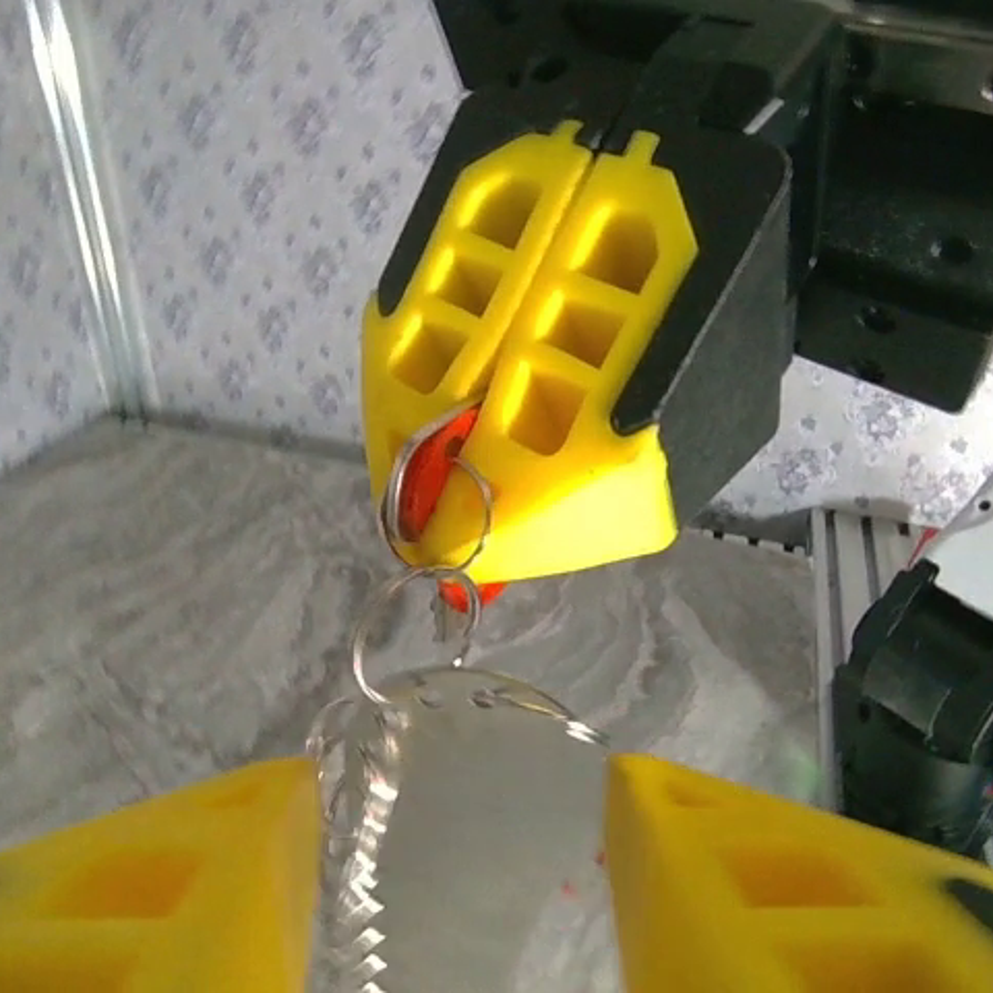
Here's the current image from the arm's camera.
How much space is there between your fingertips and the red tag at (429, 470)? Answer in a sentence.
The distance from the fingertips to the red tag at (429, 470) is 4.5 cm.

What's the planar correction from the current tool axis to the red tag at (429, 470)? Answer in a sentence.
Aligning the claw with the red tag at (429, 470) in the tool frame takes 0.4 cm left and 2.6 cm up.

